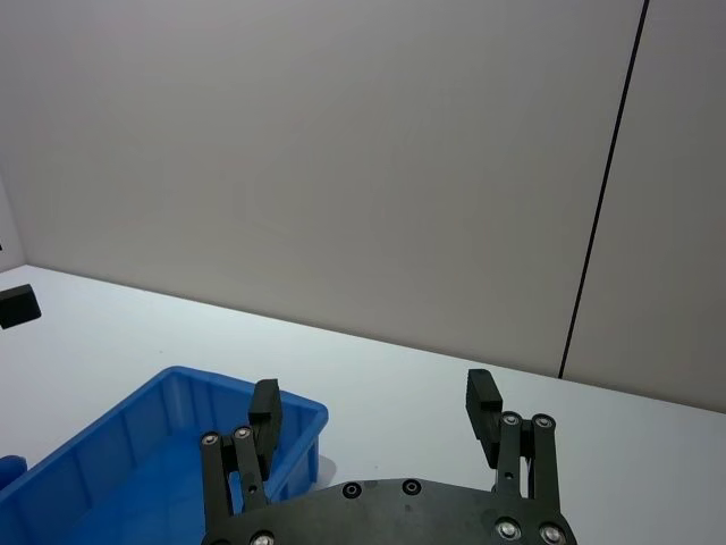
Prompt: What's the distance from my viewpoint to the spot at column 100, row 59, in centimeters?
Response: 64.6 centimeters.

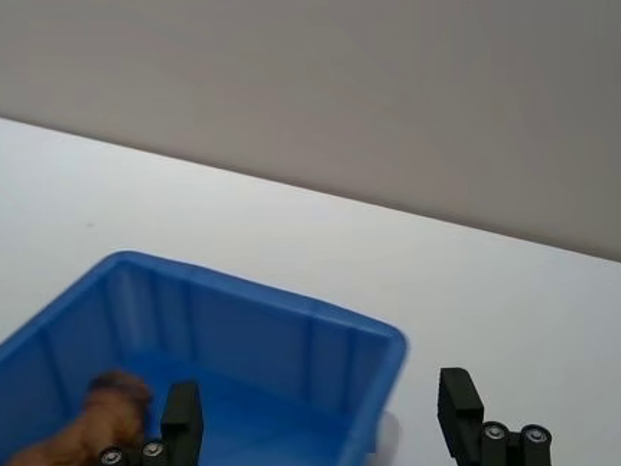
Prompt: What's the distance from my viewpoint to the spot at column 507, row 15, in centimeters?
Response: 41.5 centimeters.

